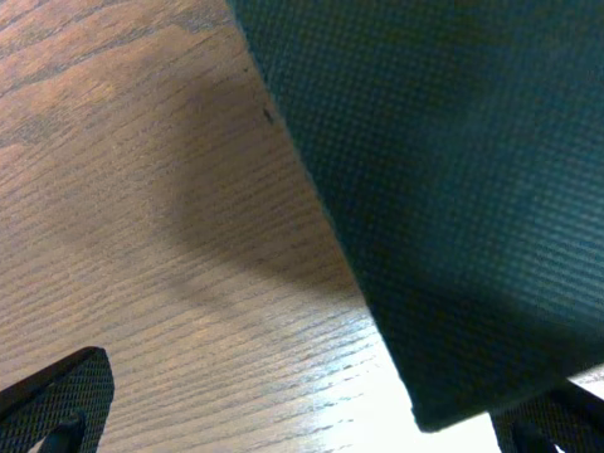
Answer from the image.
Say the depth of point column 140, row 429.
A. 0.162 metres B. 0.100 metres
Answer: A
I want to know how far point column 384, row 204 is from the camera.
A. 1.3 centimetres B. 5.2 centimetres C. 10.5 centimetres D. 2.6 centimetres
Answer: B
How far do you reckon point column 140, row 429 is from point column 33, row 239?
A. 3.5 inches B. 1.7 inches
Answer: A
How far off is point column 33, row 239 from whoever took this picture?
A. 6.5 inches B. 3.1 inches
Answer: A
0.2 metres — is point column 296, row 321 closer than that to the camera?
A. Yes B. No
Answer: A
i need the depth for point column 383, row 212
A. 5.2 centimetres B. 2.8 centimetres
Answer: A
